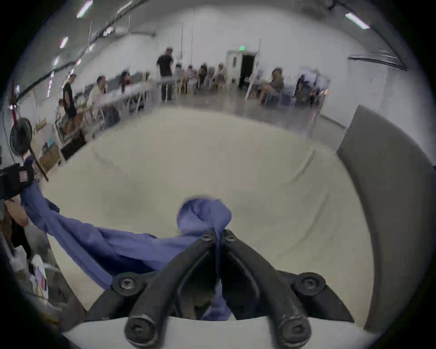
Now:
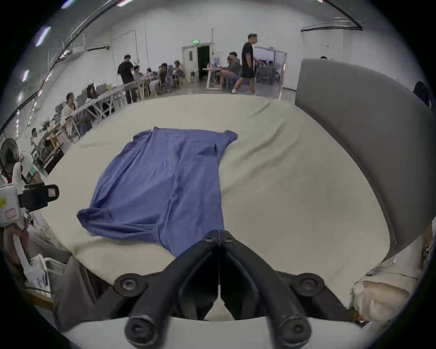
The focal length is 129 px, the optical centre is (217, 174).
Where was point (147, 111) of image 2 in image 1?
[172, 129]
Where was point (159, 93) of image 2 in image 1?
[196, 95]
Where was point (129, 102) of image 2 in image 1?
[163, 98]
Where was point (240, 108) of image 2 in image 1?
[282, 159]
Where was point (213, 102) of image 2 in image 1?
[251, 138]
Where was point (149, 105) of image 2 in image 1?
[178, 118]
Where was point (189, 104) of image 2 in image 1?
[222, 134]
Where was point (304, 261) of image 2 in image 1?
out of view
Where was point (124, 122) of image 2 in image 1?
[144, 138]
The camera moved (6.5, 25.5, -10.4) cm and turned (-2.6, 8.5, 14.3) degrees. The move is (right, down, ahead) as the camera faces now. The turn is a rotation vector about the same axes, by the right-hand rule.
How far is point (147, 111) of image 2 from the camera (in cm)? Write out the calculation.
In image 1: (172, 129)
Lens distortion: too large to triangulate
Estimated depth ≈ 83.6 cm
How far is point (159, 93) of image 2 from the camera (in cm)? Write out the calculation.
In image 1: (196, 95)
Lens distortion: too large to triangulate
Estimated depth ≈ 384.5 cm
